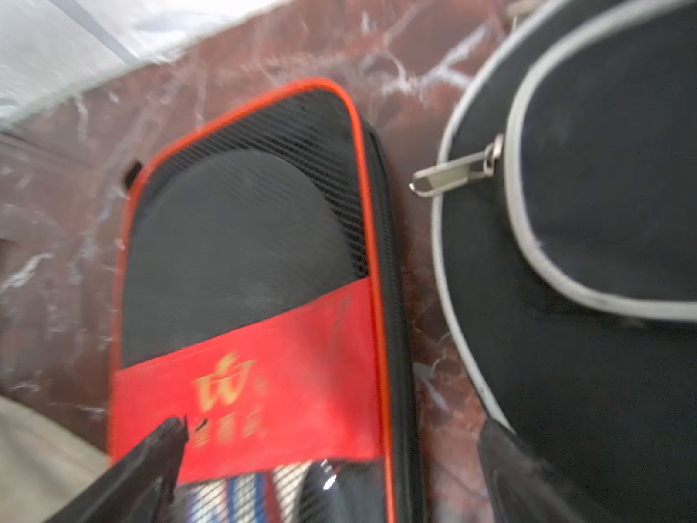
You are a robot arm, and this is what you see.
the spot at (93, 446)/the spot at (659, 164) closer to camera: spot at (659, 164)
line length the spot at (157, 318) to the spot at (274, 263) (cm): 8
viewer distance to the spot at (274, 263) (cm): 13
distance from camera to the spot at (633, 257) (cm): 8
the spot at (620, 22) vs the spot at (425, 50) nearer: spot at (620, 22)
